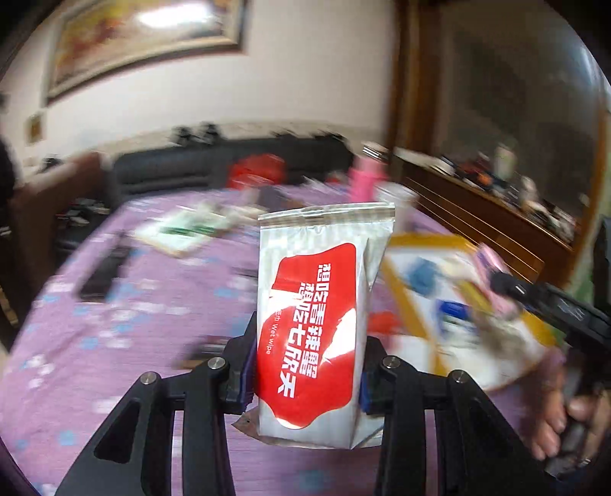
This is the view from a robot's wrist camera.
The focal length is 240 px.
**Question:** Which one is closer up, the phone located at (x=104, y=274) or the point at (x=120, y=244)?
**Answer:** phone located at (x=104, y=274)

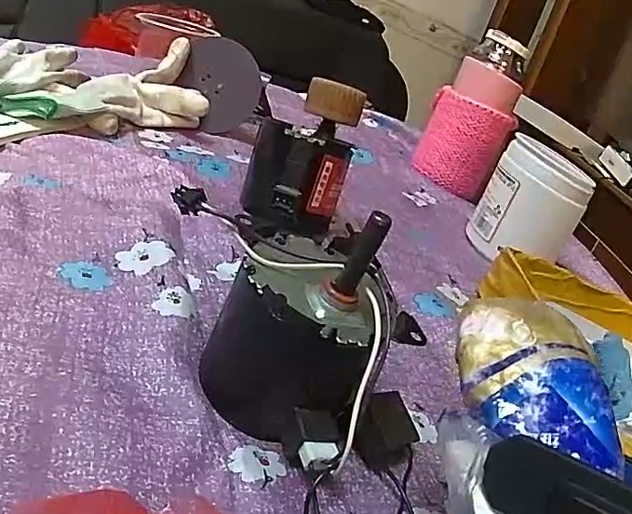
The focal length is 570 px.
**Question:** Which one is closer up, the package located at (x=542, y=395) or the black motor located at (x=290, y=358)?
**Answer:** package

